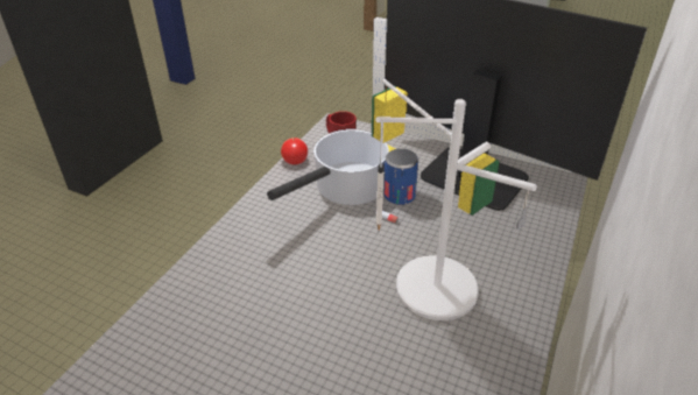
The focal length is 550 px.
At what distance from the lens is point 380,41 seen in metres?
1.758

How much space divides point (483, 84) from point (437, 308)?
0.472 meters

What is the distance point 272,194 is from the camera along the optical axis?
1088 mm

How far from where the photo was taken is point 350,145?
134.2cm

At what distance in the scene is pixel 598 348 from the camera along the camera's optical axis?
2.661ft

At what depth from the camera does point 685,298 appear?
0.425 metres

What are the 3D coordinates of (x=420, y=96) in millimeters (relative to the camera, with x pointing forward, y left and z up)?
(1290, -168, 240)

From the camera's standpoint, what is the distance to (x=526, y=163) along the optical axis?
137.0 centimetres

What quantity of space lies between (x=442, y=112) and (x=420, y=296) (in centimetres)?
46.4

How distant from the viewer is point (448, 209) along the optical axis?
3.024ft

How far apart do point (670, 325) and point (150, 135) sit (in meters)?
2.397

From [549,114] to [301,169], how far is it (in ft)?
1.923

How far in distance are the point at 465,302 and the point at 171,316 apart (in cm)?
53.2

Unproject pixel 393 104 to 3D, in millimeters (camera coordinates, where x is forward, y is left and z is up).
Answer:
(944, -77, 161)

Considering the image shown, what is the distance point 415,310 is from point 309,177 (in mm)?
353

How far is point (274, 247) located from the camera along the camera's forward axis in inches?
45.04

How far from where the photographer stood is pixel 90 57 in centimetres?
208.0

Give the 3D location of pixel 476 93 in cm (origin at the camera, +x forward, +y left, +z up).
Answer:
(116.3, -27.0, 22.1)
